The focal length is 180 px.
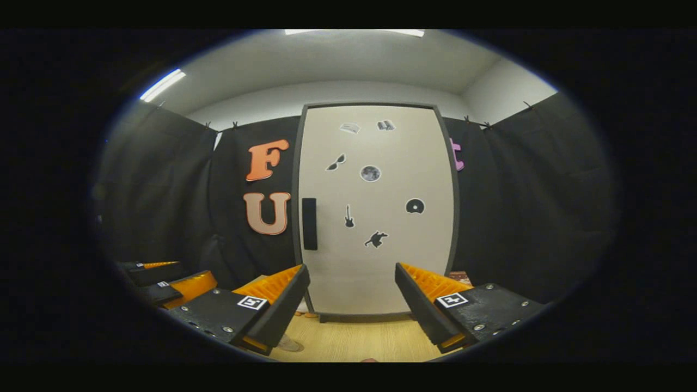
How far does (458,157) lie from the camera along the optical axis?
1.02 meters

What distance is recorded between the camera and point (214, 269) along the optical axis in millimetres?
853

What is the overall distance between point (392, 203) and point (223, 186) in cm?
114.5

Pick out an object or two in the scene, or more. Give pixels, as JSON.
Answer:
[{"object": "dark upright handle", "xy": [309, 224]}]

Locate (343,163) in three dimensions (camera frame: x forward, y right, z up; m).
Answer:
(0.387, -0.014, 0.095)

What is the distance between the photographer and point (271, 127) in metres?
1.11

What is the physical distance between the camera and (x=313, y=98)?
147.7cm

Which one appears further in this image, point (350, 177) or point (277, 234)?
point (277, 234)

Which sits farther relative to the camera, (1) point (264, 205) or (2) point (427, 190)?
(1) point (264, 205)

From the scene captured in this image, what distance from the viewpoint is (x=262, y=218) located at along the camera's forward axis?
929 millimetres

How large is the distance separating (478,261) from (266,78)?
8.732 feet

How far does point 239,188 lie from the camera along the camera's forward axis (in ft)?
3.33

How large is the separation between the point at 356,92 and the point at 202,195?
6.000 feet

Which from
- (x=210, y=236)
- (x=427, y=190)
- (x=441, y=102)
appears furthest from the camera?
(x=441, y=102)

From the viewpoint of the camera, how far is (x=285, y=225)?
36.36 inches

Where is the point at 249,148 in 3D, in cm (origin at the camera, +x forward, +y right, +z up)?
(104.7, -71.9, 42.3)

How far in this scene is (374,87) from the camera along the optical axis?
5.272 feet

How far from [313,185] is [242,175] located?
92.0 cm
